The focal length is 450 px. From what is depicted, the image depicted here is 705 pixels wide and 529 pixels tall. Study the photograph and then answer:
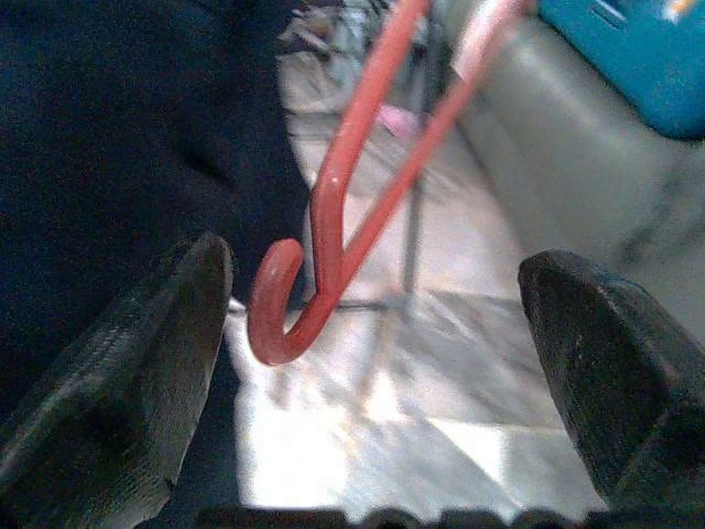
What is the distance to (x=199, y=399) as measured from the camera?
3.35 inches

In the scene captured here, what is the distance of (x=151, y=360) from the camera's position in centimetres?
6.4

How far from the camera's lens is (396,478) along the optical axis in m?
0.732

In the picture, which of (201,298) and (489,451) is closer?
(201,298)

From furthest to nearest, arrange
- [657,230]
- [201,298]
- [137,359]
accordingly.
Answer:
[657,230] → [201,298] → [137,359]

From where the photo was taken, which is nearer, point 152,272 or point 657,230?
point 152,272

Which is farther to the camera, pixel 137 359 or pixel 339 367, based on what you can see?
pixel 339 367

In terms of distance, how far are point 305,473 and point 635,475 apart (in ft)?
2.429

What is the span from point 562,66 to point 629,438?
1.006 m

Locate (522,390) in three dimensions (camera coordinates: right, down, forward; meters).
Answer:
(0.328, 0.252, 0.862)

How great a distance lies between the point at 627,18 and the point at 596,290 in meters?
0.904

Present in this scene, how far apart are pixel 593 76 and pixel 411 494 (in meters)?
0.819

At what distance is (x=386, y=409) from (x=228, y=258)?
2.519 ft

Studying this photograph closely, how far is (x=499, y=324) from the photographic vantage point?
96.3 centimetres

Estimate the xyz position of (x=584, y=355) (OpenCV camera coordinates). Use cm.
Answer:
(4.0, 1.6, 7.6)

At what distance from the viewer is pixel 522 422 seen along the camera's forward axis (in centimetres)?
81.9

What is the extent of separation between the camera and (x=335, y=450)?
753mm

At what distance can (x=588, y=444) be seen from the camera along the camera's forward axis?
75mm

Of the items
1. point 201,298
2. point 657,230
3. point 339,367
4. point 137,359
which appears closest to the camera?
point 137,359

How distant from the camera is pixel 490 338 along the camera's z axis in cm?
93.5

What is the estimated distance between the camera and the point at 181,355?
0.243 ft

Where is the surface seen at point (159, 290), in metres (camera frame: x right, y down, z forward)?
(-0.031, 0.005, 0.071)

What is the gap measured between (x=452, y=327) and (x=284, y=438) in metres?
0.407
